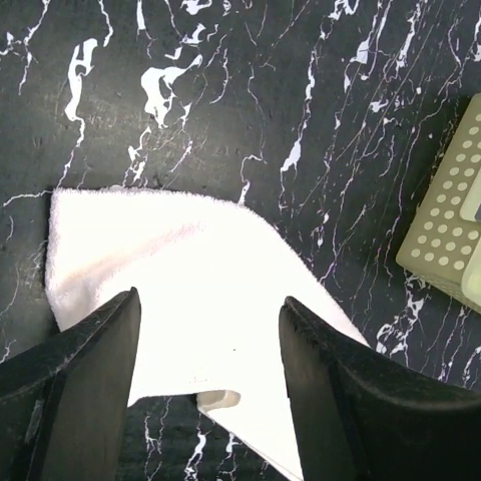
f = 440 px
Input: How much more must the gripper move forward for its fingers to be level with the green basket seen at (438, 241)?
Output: around 18.4 cm
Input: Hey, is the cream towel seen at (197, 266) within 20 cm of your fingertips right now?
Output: yes
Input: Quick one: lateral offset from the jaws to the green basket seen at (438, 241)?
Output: right 21.3 cm
